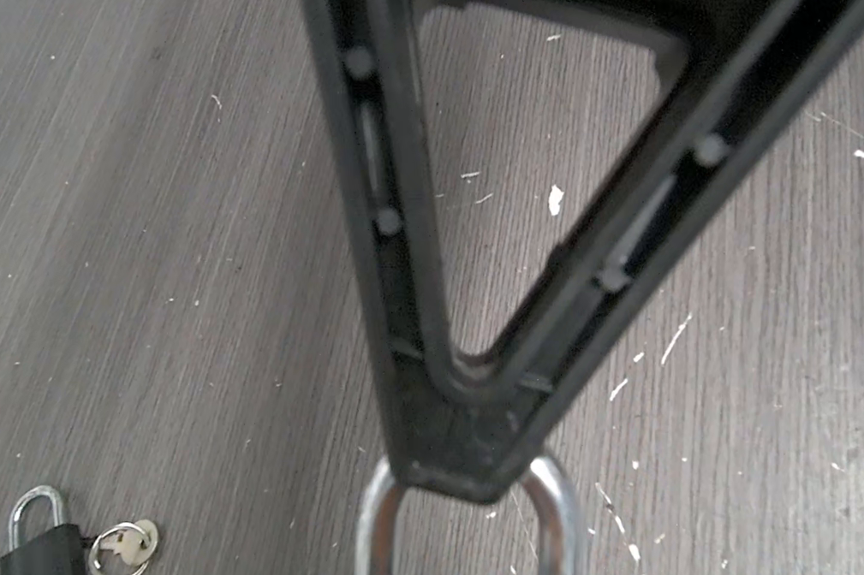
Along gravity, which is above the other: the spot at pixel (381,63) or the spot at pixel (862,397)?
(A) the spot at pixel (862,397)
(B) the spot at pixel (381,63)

(B)

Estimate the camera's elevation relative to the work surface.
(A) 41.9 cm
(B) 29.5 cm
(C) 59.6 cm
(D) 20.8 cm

(D)

